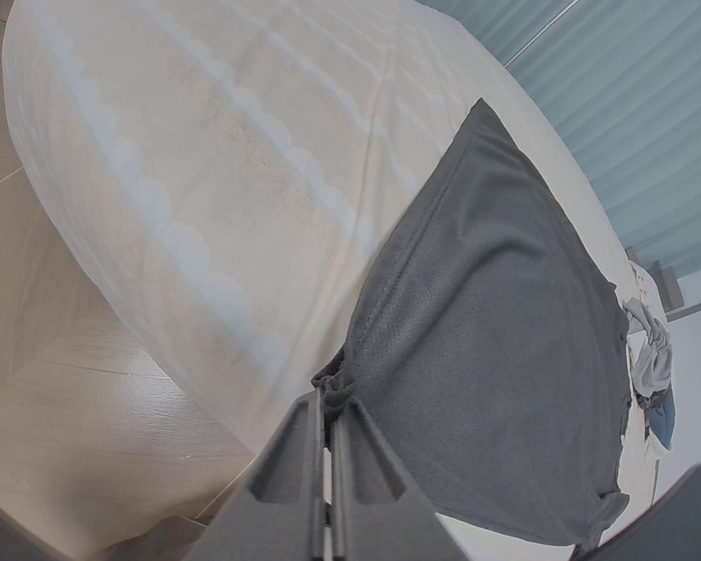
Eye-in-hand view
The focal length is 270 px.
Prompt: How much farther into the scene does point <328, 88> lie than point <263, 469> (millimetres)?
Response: 117

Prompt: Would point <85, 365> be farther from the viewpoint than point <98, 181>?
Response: yes

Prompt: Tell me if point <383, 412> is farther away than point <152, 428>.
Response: no

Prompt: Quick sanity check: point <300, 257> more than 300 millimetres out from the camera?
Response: no

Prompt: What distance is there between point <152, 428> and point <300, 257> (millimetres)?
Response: 484

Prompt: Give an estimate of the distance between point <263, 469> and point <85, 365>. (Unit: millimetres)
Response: 518

